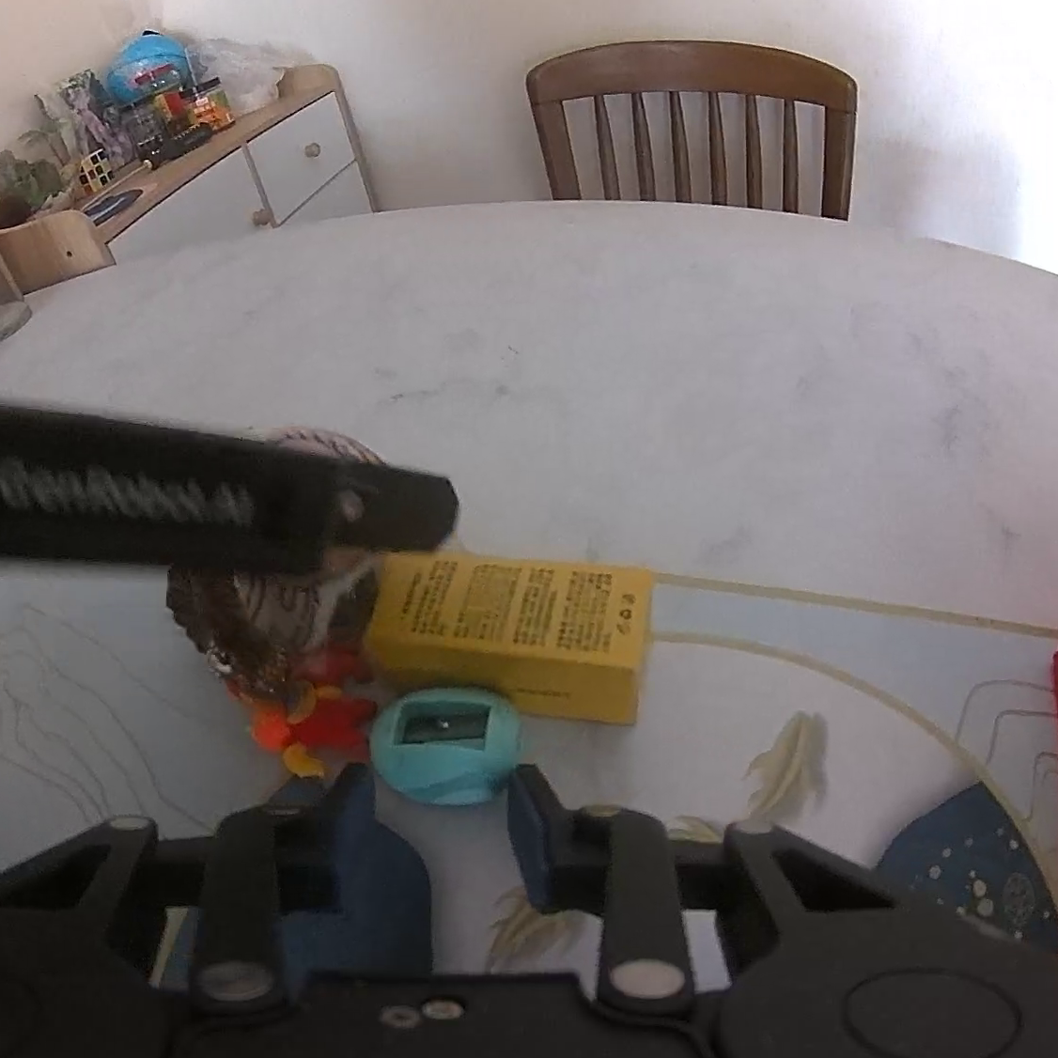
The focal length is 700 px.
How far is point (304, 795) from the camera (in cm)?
19.3
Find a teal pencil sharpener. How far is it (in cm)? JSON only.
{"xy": [446, 746], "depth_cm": 16.8}
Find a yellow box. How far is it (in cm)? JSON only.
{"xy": [517, 629], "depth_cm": 17.3}
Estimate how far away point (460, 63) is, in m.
0.829
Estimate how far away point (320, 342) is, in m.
0.347
